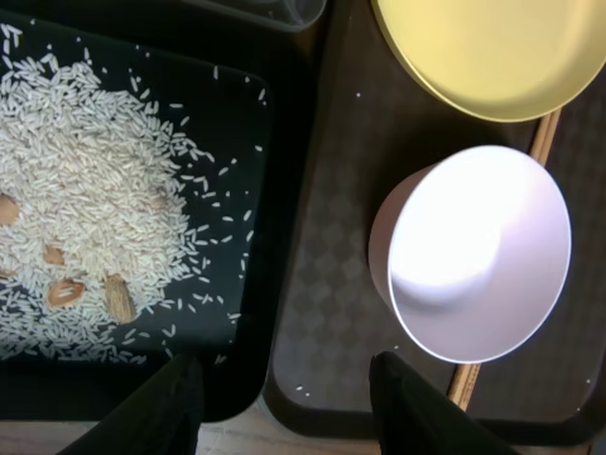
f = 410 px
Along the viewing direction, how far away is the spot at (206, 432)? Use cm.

23.8

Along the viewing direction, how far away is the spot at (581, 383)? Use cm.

32.9

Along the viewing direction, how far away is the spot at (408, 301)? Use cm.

26.0

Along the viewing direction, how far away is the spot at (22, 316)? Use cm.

19.8

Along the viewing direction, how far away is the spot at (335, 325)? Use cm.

25.5

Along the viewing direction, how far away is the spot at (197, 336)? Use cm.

22.9

